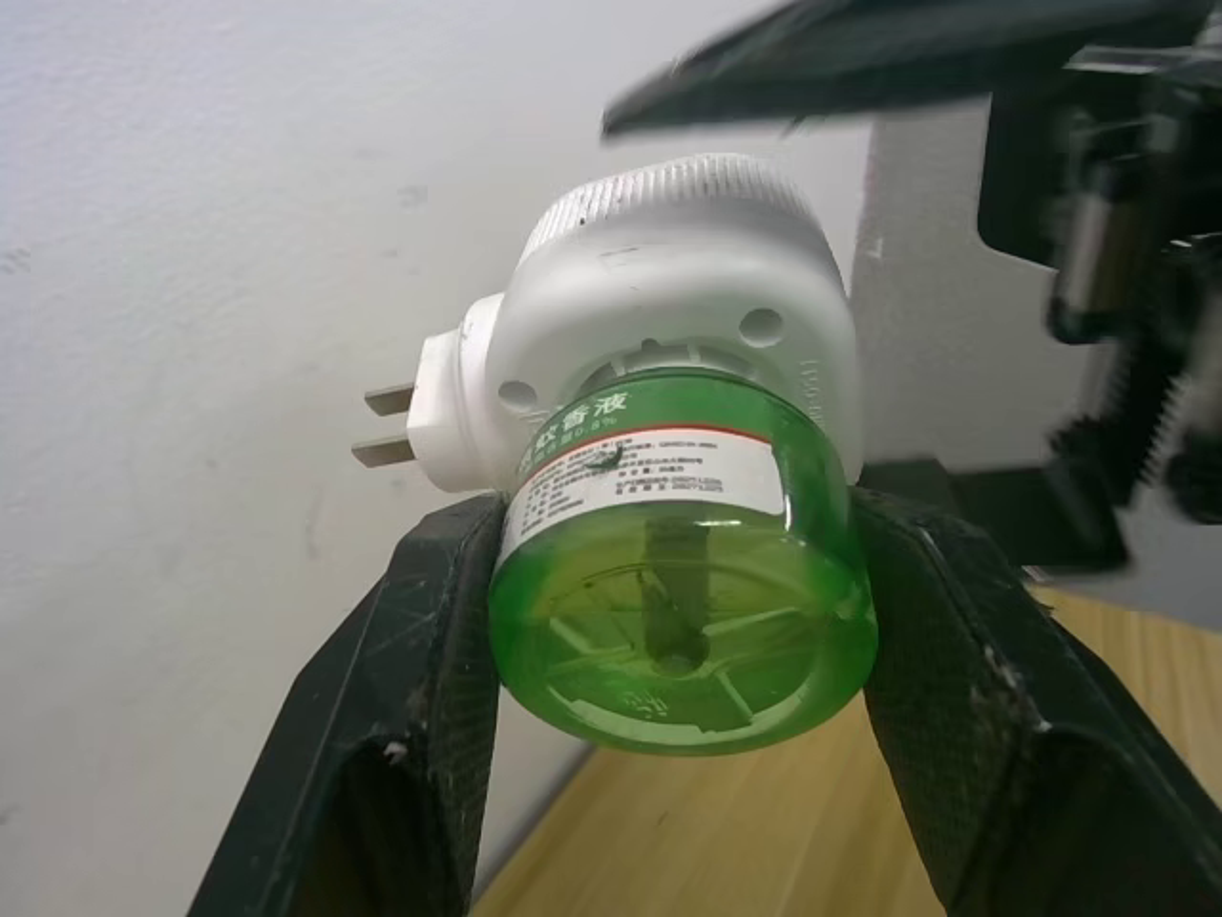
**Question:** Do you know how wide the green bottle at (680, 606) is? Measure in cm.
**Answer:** 3.7 cm

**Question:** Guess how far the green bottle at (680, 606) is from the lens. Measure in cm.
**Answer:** 7.6 cm

